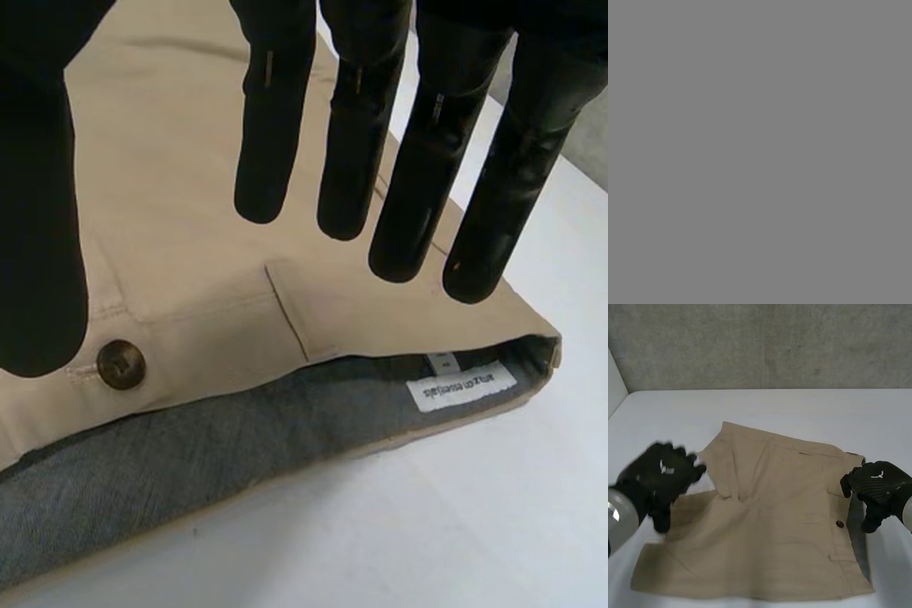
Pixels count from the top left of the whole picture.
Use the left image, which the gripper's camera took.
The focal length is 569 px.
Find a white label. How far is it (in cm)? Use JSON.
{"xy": [466, 385], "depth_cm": 28.1}
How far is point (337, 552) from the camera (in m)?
0.202
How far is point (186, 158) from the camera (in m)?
0.288
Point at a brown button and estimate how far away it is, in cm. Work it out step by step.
Location: (120, 364)
Endpoints: (102, 347), (139, 383)
Apparent size = √((139 - 102)² + (383 - 347)²) = 52 px
True size ≈ 1.8 cm
Distance = focal length · true size / apparent size = 569 · 1.8 / 52 = 19.7 cm
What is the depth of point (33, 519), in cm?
15.9
